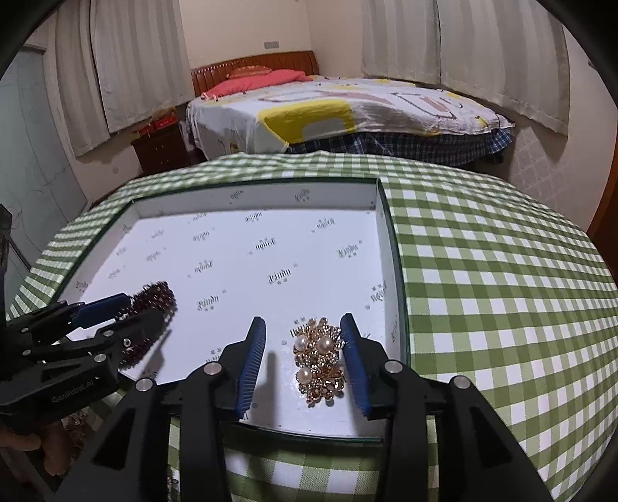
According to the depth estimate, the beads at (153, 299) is 160 millimeters from the camera.
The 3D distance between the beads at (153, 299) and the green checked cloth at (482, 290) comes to 261 millimeters.
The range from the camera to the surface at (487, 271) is 158 millimeters.
